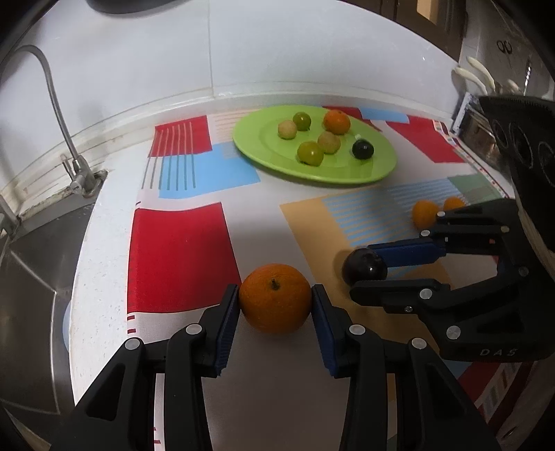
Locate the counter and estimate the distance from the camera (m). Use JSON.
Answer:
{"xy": [104, 278], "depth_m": 0.136}

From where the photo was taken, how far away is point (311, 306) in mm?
108

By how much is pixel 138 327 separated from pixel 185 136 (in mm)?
260

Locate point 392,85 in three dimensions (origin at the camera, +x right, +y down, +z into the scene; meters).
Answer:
(0.265, -0.339, 0.336)

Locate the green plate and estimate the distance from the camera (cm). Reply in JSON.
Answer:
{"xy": [264, 160], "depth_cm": 20.3}

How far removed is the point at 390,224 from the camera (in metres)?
0.18

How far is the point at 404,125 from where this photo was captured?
365mm

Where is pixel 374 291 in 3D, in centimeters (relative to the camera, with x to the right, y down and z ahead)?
(5.6, 3.1, 10.8)

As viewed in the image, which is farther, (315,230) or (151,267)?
(315,230)

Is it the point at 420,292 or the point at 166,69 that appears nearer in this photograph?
the point at 420,292

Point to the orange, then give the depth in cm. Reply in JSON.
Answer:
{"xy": [275, 297], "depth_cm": 9.7}

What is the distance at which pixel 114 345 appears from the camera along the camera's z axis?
10.5cm

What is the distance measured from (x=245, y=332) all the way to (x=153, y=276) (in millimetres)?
75

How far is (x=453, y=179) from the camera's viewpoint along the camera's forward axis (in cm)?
25.8

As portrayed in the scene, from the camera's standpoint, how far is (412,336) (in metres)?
0.12

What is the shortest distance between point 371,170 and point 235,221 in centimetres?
15.8

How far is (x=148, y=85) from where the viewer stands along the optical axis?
8.89 inches

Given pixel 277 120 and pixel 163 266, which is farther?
pixel 277 120

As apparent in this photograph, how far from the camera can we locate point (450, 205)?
0.18 metres

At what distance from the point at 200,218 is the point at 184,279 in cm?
6.0
